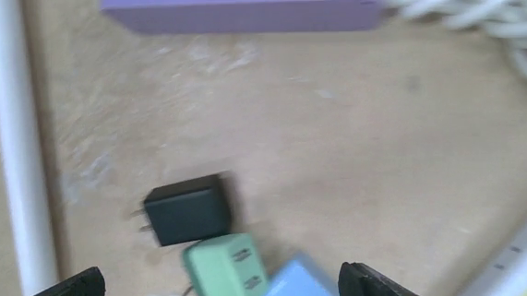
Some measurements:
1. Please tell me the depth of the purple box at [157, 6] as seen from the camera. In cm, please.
22.1 cm.
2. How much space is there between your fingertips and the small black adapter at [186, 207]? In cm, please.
10.9 cm.
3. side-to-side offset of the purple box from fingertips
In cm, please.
Left by 4.3 cm.
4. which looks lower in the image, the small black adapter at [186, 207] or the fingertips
The fingertips.
